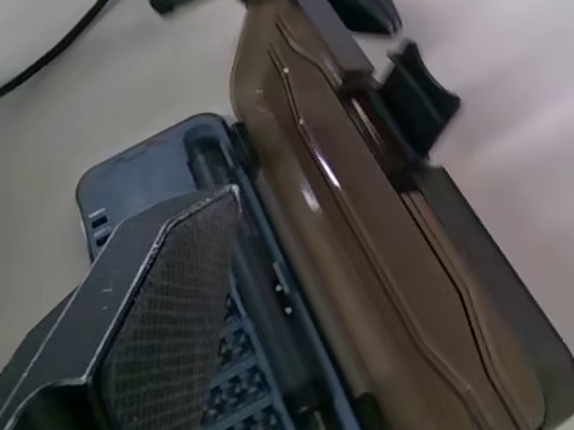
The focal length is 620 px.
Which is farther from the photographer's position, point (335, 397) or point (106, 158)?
point (106, 158)

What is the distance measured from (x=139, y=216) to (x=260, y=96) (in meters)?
0.19

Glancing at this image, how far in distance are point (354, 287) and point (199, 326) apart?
5.91 inches

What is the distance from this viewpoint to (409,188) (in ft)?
0.62

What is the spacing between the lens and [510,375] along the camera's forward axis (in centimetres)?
15.8

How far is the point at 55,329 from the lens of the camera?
6.7 centimetres

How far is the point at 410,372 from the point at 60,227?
197 mm

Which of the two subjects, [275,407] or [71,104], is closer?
[275,407]

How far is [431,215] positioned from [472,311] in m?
0.03

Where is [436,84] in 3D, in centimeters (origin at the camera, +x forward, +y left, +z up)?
(18.0, -4.5, 3.9)

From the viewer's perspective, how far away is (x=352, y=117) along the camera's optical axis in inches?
8.14

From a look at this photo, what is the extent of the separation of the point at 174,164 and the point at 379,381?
144 mm

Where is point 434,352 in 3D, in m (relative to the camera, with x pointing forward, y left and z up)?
(0.189, -0.045, -0.042)

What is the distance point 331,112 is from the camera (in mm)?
218

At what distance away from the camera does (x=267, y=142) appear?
277 millimetres

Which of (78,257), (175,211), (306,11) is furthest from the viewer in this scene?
(78,257)

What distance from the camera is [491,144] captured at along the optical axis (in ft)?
0.88

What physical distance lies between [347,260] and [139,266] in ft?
0.55

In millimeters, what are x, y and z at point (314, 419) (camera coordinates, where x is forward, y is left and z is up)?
(228, -10, -73)

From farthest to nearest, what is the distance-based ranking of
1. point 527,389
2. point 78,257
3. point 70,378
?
point 78,257 → point 527,389 → point 70,378

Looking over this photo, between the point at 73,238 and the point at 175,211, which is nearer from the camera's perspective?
the point at 175,211

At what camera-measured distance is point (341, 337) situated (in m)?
0.24

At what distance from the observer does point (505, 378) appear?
0.525 feet
